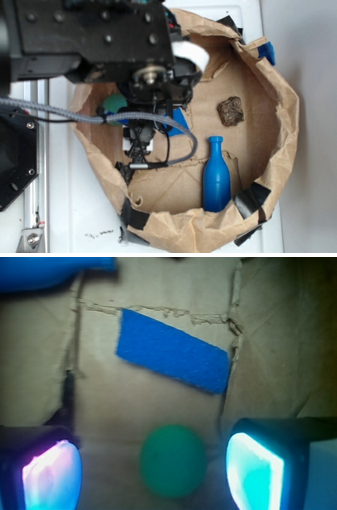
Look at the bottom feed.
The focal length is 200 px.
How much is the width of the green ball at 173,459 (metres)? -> 0.039 metres.
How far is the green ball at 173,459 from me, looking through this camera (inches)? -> 4.2 inches.
